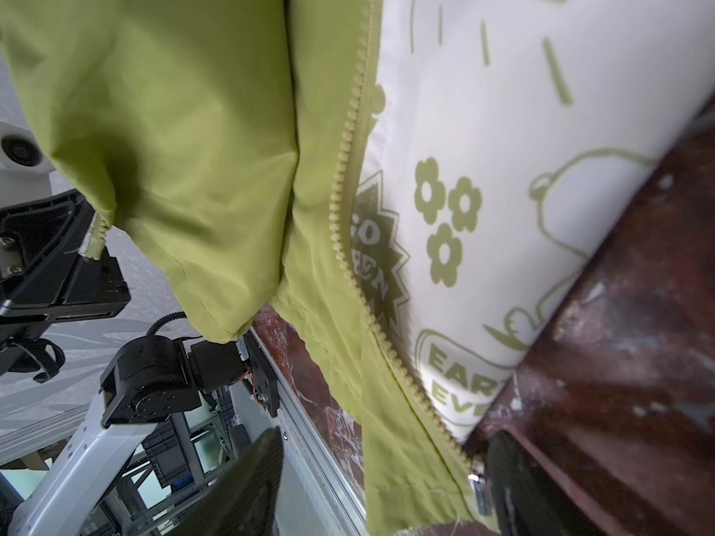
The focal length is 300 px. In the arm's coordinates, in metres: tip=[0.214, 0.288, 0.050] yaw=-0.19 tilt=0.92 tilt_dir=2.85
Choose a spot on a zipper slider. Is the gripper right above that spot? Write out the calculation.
Zipper slider: at (477, 481)
Going straight down, the gripper lands at: (440, 398)
Offset right in the image ~ 0.018 m
Offset up in the image ~ -0.024 m
Image right, in the arm's axes = (cos(yaw), sin(yaw)) = (cos(-0.19), sin(-0.19)) = (0.982, -0.189)
Image up, in the arm's axes = (-sin(yaw), cos(yaw)) = (0.189, 0.982)
Move = offset right * image right + offset up * image up = 0.018 * (0.982, -0.189) + (-0.024) * (0.189, 0.982) = (0.013, -0.027) m
New position = tip + move = (0.214, 0.288) + (0.013, -0.027) = (0.227, 0.261) m
Distance to move = sqrt(0.013**2 + (-0.027)**2) = 0.030 m
Lined up (within 0.02 m)? 0.030 >= 0.02, so no
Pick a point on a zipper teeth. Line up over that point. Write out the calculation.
Zipper teeth: at (358, 90)
Going straight down, the gripper lands at: (440, 398)
Offset right in the image ~ -0.044 m
Offset up in the image ~ 0.097 m
Image right, in the arm's axes = (cos(yaw), sin(yaw)) = (cos(-0.19), sin(-0.19)) = (0.982, -0.189)
Image up, in the arm's axes = (-sin(yaw), cos(yaw)) = (0.189, 0.982)
Move = offset right * image right + offset up * image up = -0.044 * (0.982, -0.189) + 0.097 * (0.189, 0.982) = (-0.025, 0.104) m
New position = tip + move = (0.214, 0.288) + (-0.025, 0.104) = (0.189, 0.392) m
Distance to move = sqrt((-0.025)**2 + 0.104**2) = 0.107 m
Already lined up (within 0.02 m)? 0.107 >= 0.02, so no
